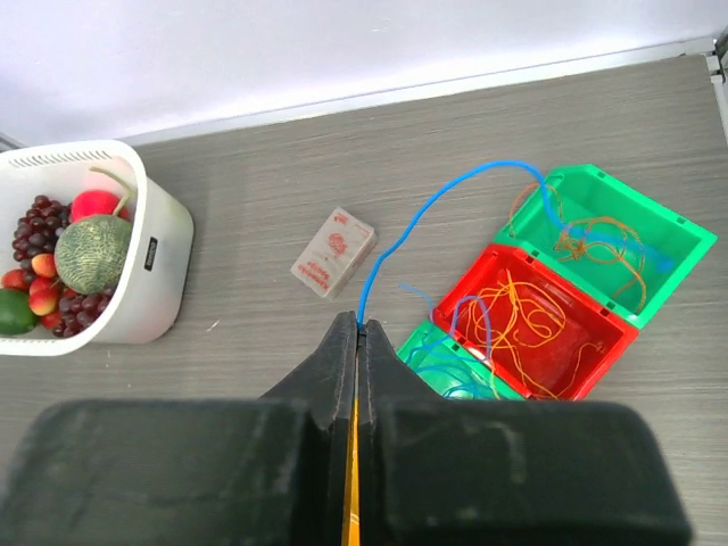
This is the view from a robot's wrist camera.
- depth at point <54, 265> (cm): 67
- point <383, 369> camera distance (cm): 10
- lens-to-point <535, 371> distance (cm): 51
